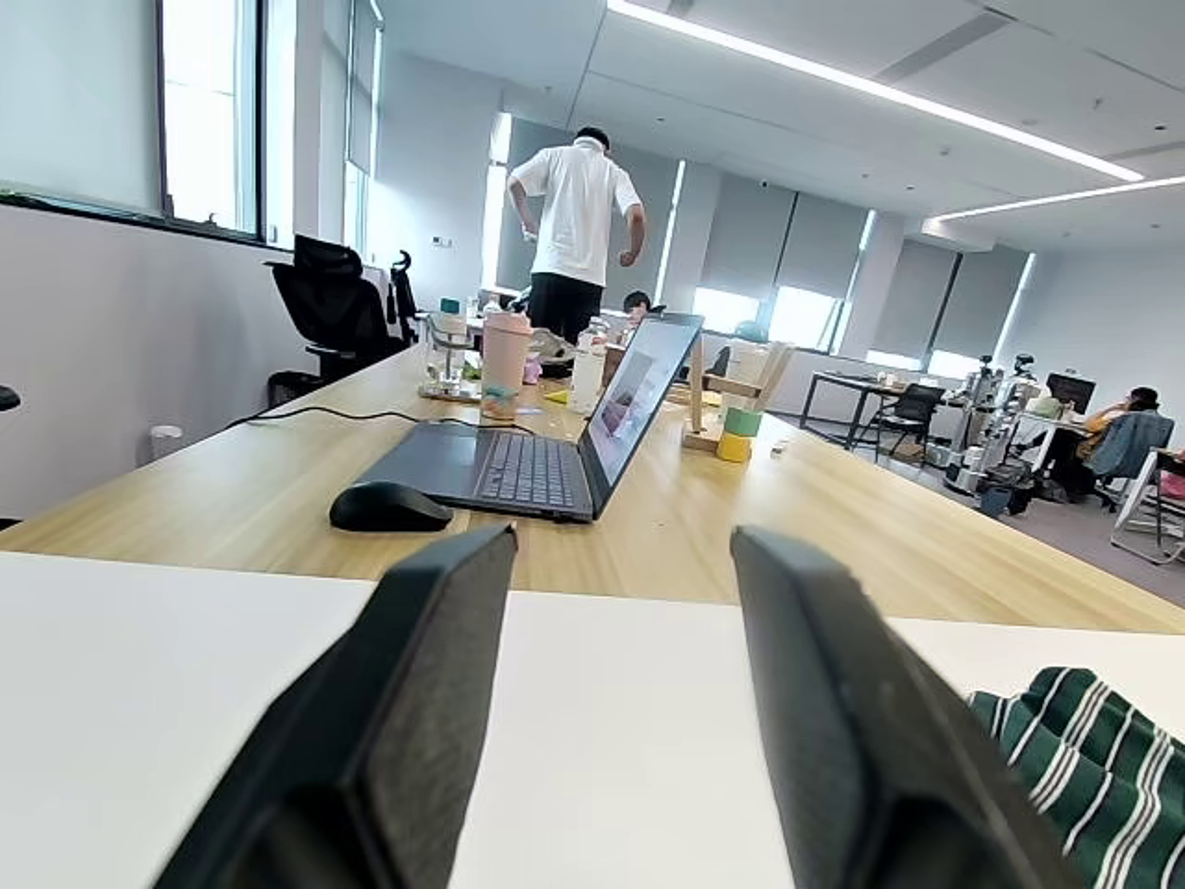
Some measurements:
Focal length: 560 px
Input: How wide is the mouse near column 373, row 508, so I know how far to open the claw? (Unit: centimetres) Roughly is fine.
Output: 4
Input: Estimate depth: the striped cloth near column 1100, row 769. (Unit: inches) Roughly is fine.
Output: 10
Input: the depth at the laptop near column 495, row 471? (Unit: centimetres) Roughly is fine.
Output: 61
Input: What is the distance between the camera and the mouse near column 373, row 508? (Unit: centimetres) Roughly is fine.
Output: 44
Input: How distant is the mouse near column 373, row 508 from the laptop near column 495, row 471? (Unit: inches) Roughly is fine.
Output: 7
